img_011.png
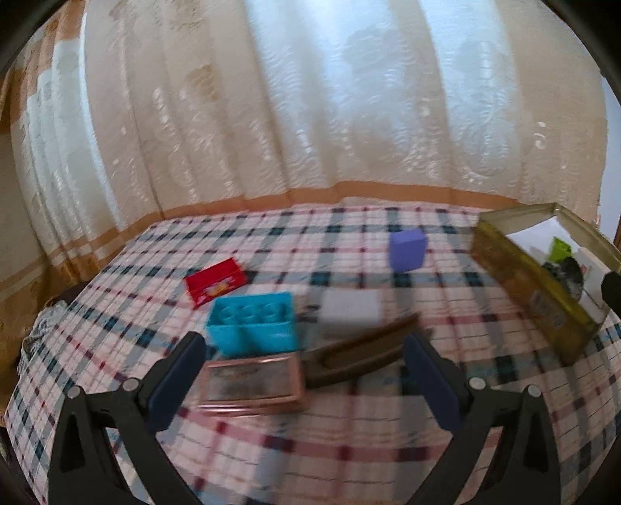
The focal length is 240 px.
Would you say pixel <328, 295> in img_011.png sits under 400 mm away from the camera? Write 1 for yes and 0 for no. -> 1
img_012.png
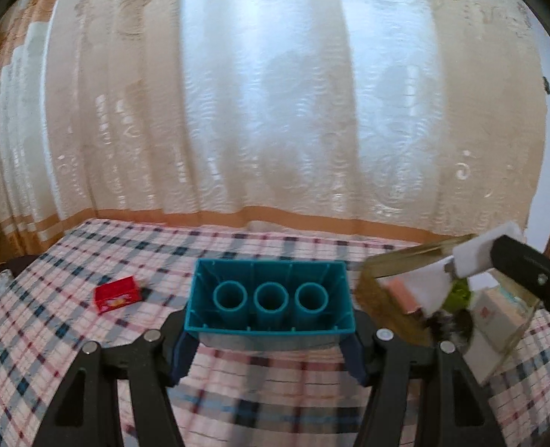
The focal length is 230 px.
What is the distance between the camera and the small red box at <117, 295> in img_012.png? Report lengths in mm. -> 218
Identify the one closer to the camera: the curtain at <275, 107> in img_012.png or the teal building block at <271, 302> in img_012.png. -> teal building block
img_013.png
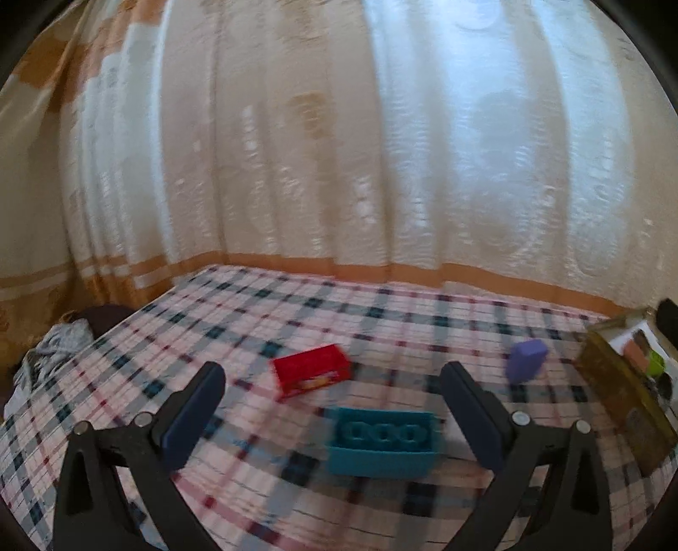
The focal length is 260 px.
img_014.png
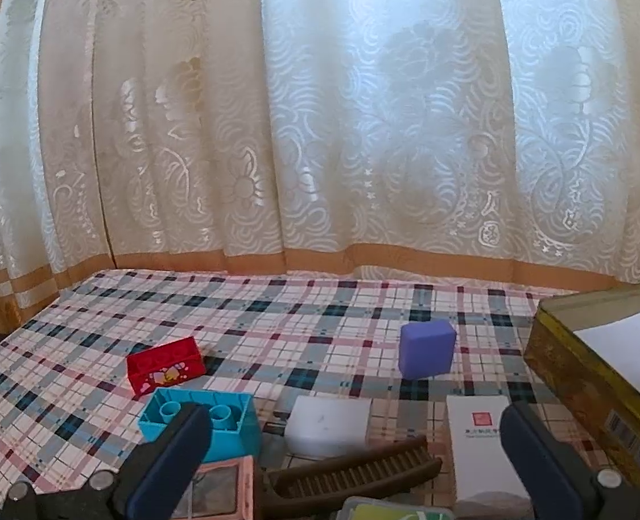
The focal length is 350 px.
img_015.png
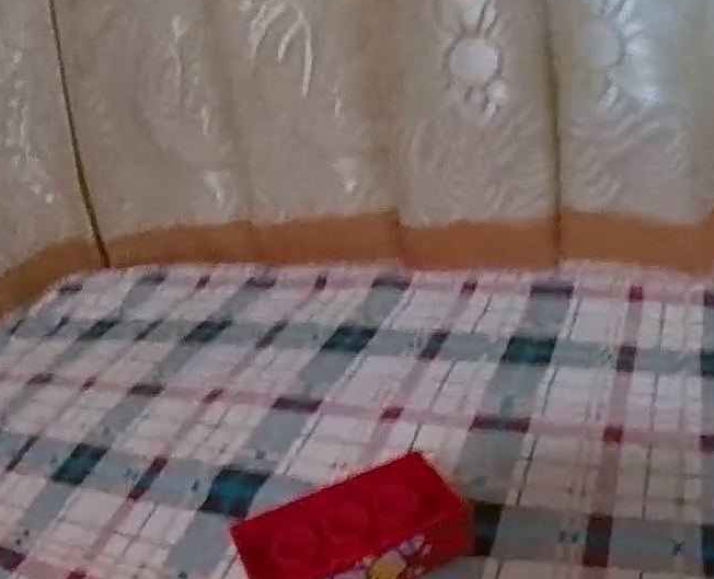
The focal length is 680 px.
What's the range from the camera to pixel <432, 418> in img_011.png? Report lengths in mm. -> 114
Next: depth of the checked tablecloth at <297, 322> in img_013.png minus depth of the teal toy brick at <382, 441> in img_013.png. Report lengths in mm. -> 182
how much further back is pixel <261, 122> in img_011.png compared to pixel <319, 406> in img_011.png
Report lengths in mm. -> 179
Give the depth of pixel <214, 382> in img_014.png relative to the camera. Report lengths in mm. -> 252
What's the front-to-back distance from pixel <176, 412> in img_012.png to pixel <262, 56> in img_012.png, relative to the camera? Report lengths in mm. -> 168
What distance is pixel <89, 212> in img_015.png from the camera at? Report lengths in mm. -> 456
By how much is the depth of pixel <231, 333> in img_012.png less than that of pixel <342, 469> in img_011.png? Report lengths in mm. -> 29
